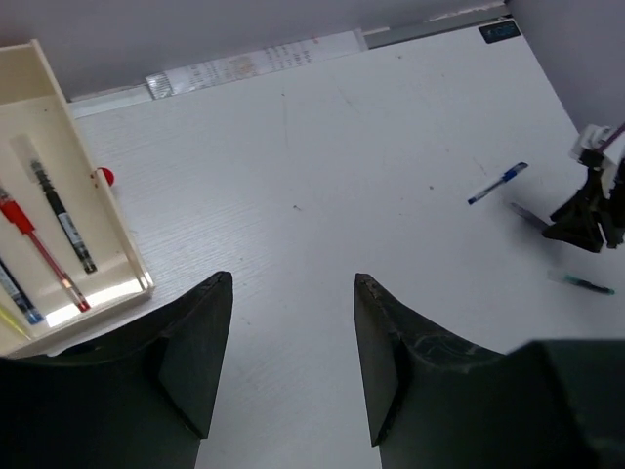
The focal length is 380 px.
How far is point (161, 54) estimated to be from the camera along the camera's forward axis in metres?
0.40

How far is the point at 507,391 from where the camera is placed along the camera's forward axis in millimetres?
40

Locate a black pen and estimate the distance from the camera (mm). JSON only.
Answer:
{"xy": [61, 218], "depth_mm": 342}

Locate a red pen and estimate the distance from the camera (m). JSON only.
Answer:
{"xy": [48, 257], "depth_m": 0.334}

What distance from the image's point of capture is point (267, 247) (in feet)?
1.37

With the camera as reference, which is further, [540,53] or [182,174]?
[540,53]

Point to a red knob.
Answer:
(107, 176)

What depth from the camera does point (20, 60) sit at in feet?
1.03

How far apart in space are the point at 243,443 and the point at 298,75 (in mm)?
423

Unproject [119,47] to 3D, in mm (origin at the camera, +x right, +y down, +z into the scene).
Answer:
(-178, -183, 364)

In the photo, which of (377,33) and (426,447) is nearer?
(426,447)

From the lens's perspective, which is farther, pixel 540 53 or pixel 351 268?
pixel 540 53

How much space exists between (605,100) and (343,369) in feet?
2.28

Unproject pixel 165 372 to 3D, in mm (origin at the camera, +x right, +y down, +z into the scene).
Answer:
(-29, 28, 80)

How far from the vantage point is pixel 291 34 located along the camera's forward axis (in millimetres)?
486

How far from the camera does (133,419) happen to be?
0.217 feet

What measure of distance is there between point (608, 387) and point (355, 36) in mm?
601

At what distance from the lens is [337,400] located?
0.41m

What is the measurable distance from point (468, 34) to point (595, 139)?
0.31 meters

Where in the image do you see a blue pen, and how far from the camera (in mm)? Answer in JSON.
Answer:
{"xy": [20, 293], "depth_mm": 320}

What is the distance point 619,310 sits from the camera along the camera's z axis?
0.62 m
